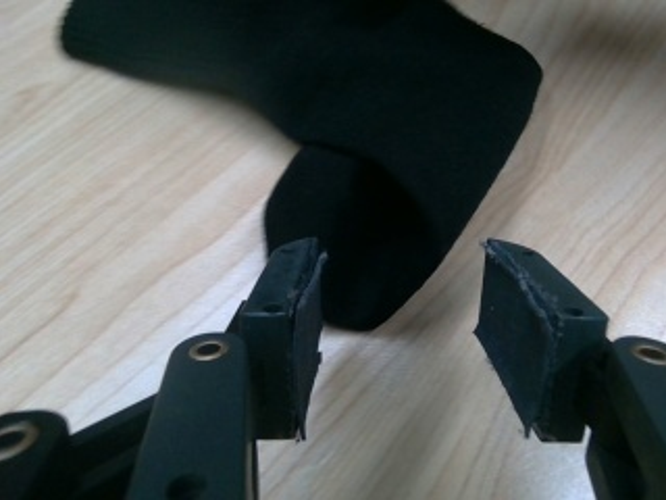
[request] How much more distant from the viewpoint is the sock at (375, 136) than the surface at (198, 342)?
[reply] 7.0 cm.
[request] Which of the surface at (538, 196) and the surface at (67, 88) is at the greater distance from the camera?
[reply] The surface at (67, 88).
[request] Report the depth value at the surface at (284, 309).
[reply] 7.1 cm.
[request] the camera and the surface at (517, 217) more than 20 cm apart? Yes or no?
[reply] No.
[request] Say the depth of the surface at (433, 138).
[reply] 13.8 cm.
